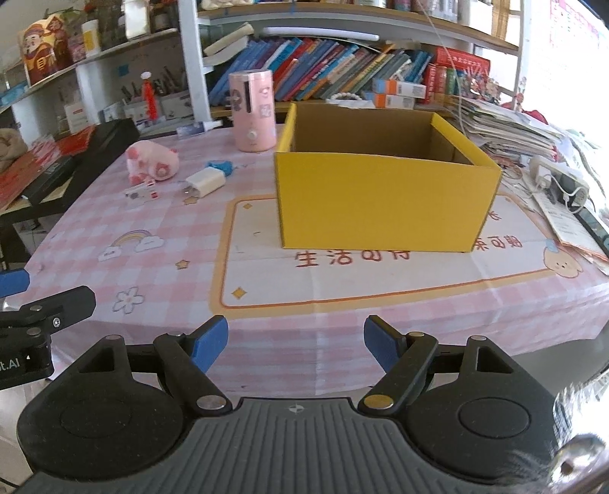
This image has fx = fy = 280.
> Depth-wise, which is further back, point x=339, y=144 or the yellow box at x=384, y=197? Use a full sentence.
In this photo, of point x=339, y=144 and the yellow box at x=384, y=197, the more distant one is point x=339, y=144.
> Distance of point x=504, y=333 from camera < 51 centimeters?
Yes.
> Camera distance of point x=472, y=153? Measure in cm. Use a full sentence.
Point x=472, y=153 has a depth from the camera of 28.2 centimeters.
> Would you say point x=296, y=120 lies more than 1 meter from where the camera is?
No.
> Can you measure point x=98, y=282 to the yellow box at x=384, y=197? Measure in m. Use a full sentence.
The yellow box at x=384, y=197 lies at a distance from point x=98, y=282 of about 0.340 meters.
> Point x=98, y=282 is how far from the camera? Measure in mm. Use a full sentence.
Measured from the camera, point x=98, y=282 is 287 millimeters away.
